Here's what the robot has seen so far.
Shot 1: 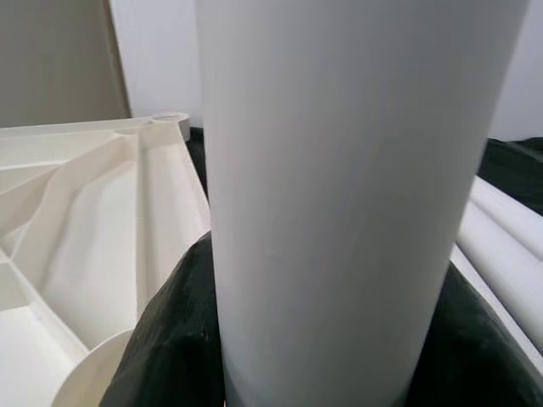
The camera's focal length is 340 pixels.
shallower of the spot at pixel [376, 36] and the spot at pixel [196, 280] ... the spot at pixel [376, 36]
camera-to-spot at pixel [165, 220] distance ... 0.32 metres
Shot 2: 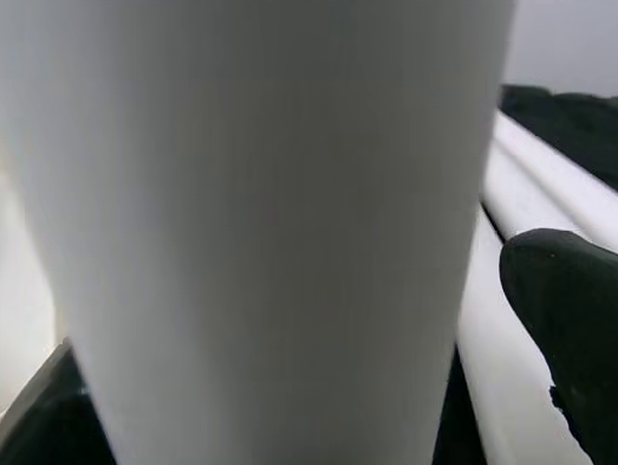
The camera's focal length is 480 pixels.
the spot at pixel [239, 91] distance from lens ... 0.04 metres
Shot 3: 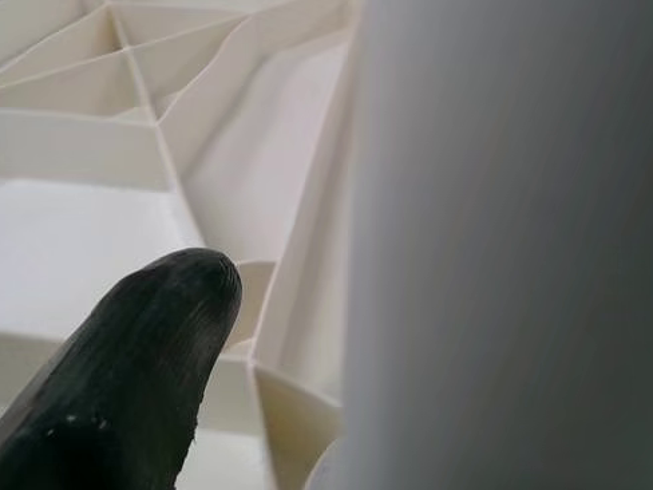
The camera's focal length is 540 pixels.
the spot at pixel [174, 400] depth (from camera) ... 0.07 metres
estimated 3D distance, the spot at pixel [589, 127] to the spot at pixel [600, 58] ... 0.01 metres
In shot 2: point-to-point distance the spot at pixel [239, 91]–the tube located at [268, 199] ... 0.01 metres
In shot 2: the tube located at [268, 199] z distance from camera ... 0.05 metres
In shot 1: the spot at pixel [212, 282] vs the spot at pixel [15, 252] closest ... the spot at pixel [212, 282]
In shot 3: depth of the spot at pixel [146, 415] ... 0.07 metres
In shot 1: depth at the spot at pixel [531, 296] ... 0.21 metres
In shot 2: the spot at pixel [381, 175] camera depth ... 0.05 metres
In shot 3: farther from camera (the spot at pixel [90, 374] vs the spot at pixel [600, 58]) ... the spot at pixel [600, 58]
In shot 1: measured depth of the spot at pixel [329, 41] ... 0.04 metres
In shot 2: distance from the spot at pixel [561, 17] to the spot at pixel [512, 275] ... 0.44 metres
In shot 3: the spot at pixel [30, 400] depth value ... 0.06 metres
